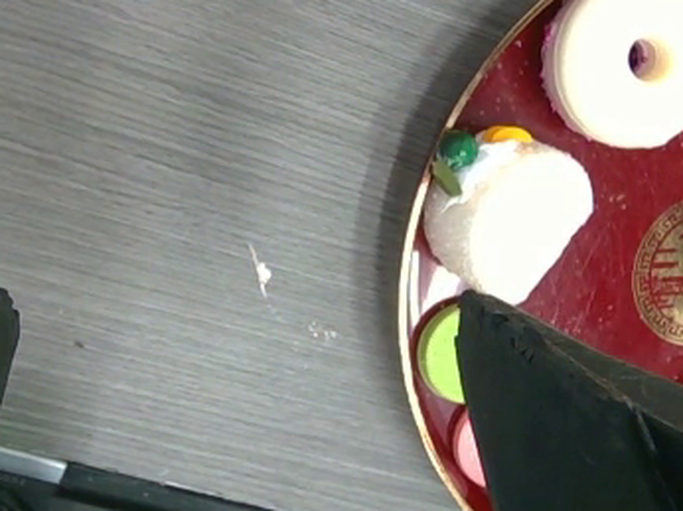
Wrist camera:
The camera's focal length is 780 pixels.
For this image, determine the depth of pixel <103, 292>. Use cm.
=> About 30.2 centimeters.
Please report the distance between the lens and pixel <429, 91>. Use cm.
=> About 32.0 centimeters.
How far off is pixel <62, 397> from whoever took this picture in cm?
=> About 30.7 centimeters.
